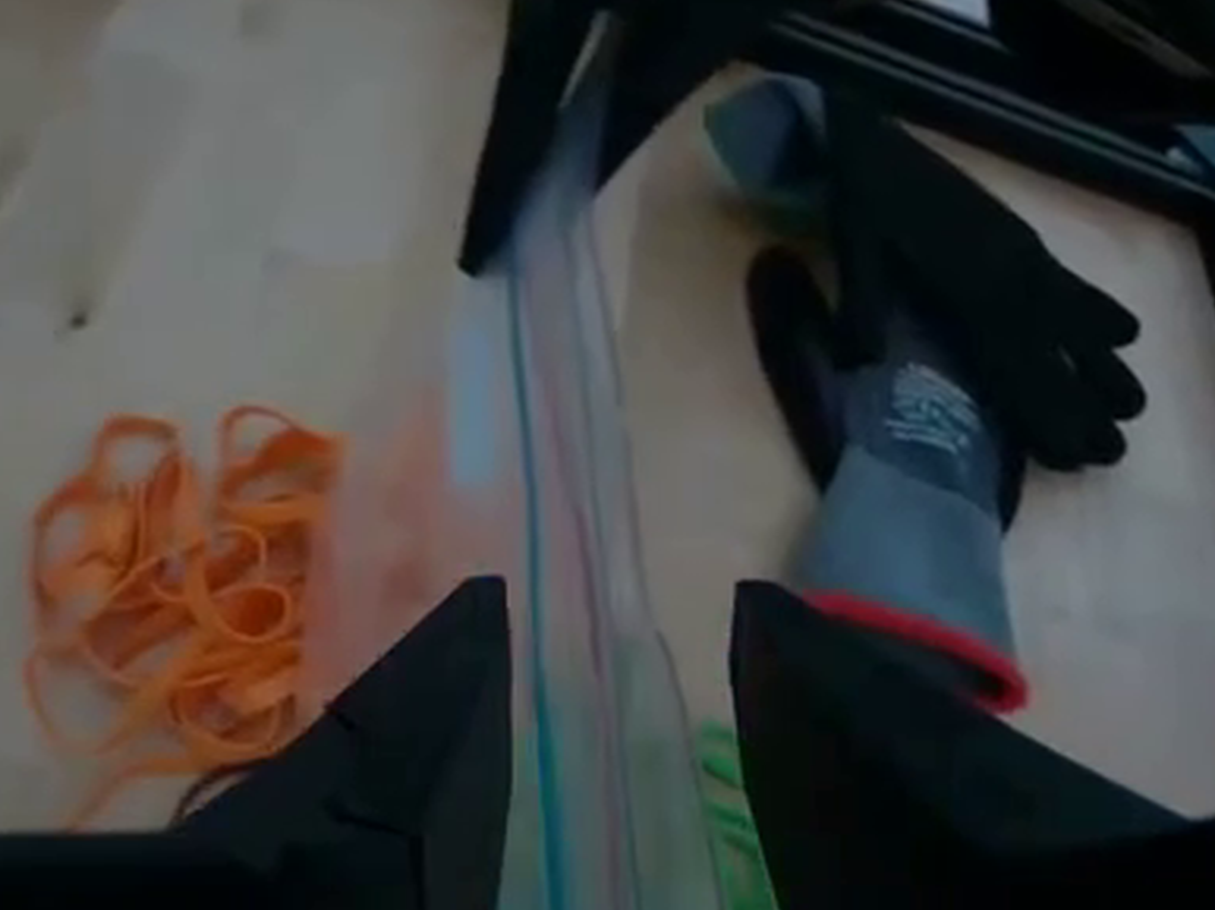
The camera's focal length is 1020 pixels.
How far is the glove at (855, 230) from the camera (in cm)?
40.9
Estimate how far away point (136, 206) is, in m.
0.347
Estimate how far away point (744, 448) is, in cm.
37.2
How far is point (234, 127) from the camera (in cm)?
37.6
